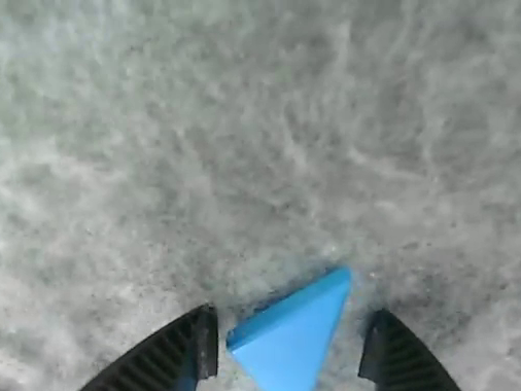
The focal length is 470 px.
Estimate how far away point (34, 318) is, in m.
0.123
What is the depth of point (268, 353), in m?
0.113
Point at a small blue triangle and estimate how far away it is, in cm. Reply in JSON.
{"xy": [292, 341], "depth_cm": 11.1}
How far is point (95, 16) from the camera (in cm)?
9.1
